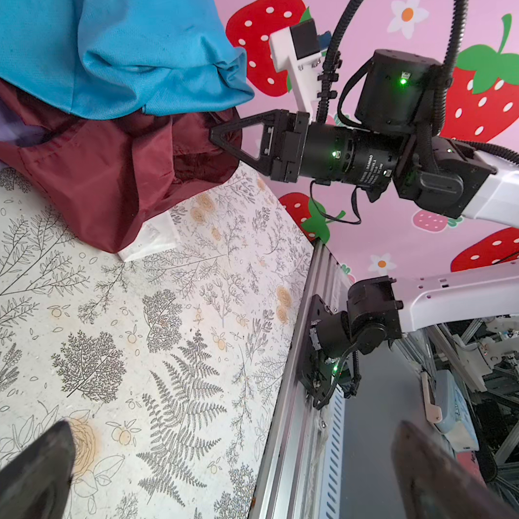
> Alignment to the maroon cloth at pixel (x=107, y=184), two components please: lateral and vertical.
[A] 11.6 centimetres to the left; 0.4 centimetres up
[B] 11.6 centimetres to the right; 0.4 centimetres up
A
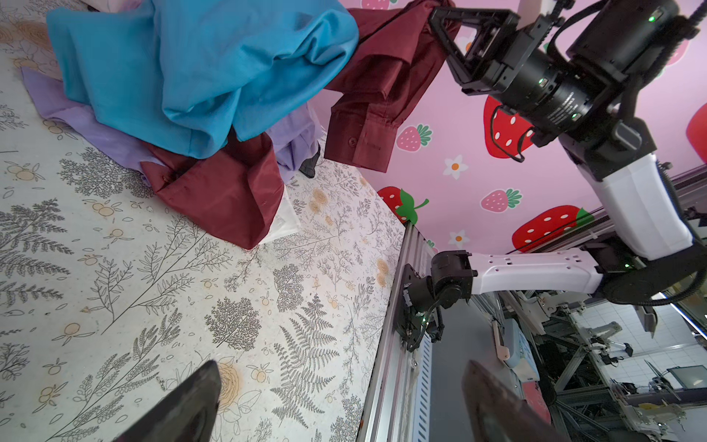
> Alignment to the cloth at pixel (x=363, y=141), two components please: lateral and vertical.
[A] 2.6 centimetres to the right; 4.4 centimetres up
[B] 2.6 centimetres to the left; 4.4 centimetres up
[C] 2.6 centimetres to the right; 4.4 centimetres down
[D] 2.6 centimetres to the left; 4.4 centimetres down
A
